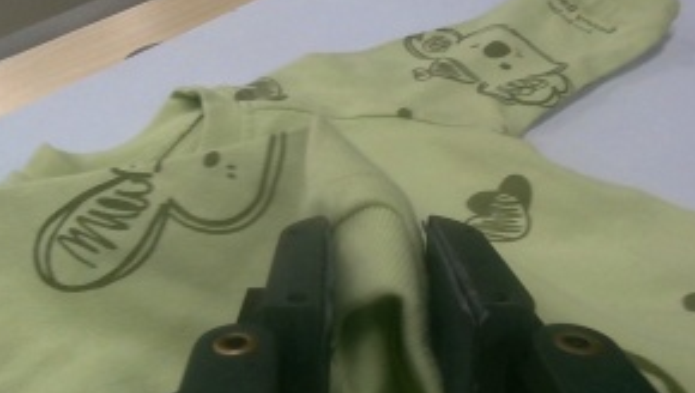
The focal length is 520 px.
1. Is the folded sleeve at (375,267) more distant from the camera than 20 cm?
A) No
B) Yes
A) No
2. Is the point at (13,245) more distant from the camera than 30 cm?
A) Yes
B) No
B) No
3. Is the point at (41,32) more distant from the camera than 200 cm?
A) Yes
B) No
B) No
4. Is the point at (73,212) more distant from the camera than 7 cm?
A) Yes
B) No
A) Yes
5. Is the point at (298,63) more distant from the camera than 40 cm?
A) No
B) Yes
A) No
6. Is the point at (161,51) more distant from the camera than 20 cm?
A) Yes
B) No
A) Yes
